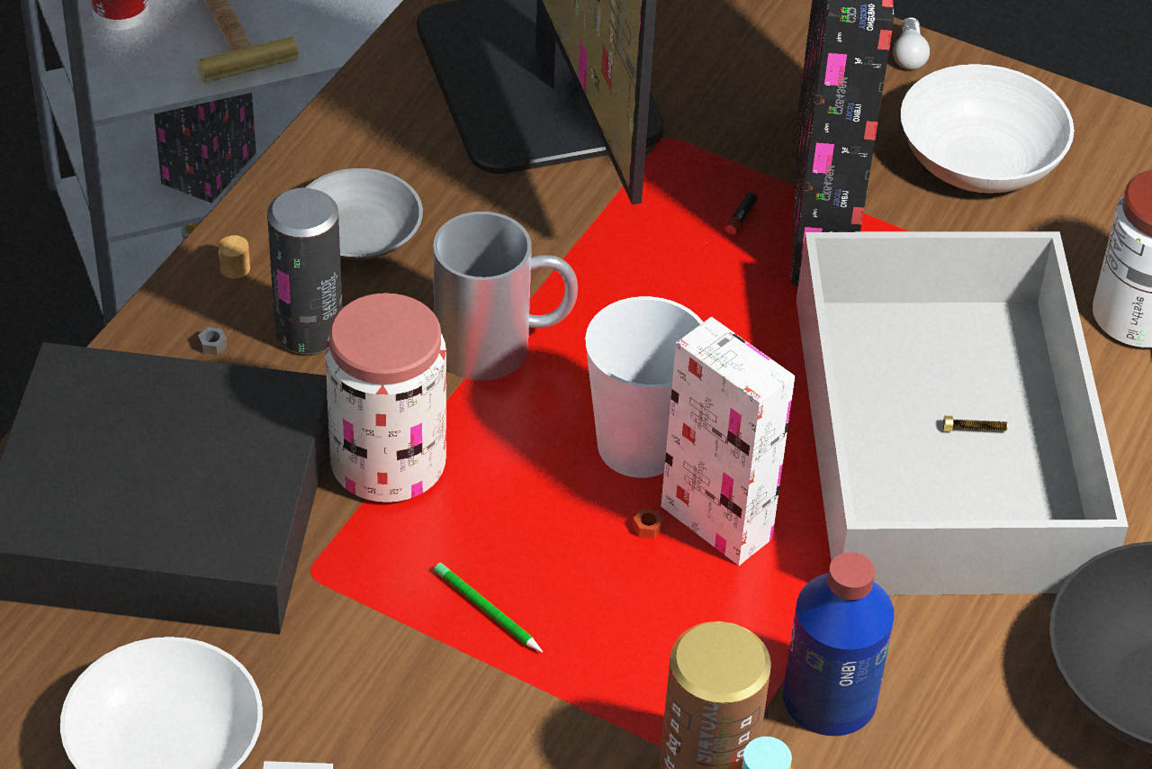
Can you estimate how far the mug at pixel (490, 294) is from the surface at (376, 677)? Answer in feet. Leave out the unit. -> 1.0
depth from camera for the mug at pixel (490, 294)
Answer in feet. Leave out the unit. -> 6.6
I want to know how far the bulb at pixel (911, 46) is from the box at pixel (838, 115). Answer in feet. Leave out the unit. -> 1.1
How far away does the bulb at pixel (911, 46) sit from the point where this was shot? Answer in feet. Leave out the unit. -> 7.6
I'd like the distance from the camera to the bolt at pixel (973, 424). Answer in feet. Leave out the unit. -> 6.7
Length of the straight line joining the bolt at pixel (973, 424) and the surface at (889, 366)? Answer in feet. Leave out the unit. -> 0.3
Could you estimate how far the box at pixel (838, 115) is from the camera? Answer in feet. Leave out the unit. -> 6.7
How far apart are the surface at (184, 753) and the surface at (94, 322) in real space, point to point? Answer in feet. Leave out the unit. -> 4.9
